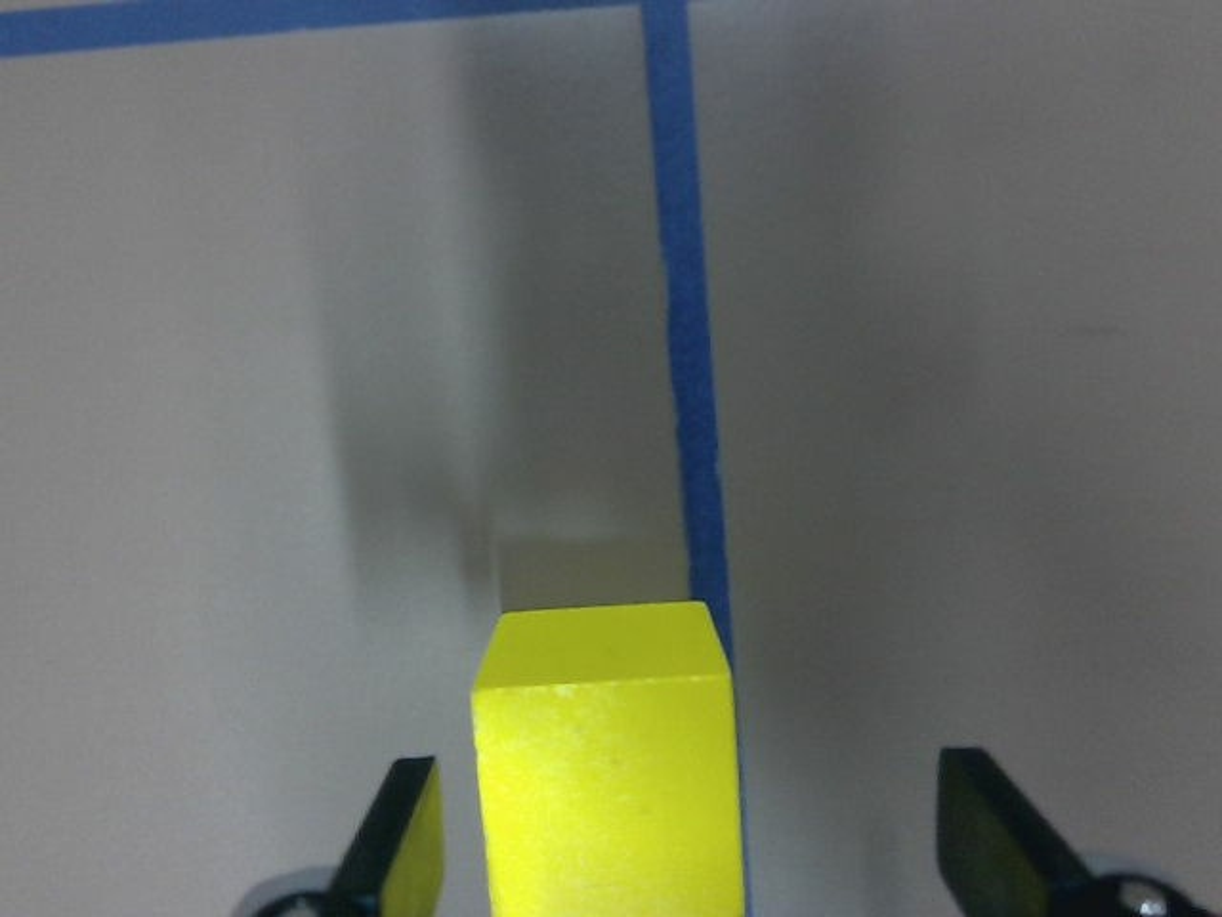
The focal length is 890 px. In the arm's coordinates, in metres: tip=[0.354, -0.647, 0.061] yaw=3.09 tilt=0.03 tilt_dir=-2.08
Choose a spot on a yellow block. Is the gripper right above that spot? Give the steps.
Yellow block: at (604, 705)
Going straight down, the gripper lands at: (678, 748)
Offset right in the image ≈ -0.014 m
Offset up in the image ≈ 0.009 m
Image right, in the arm's axes = (cos(yaw), sin(yaw)) = (cos(3.09), sin(3.09)) = (-0.999, 0.052)
Image up, in the arm's axes = (-sin(yaw), cos(yaw)) = (-0.052, -0.999)
Move = offset right * image right + offset up * image up = -0.014 * (-0.999, 0.052) + 0.009 * (-0.052, -0.999) = (0.014, -0.010) m
Target = tip + move = (0.354, -0.647) + (0.014, -0.010) = (0.368, -0.657) m
Length of the move = sqrt(0.014^2 + (-0.010)^2) = 0.017 m
Lined up (within 0.02 m)? 0.017 < 0.02, so yes
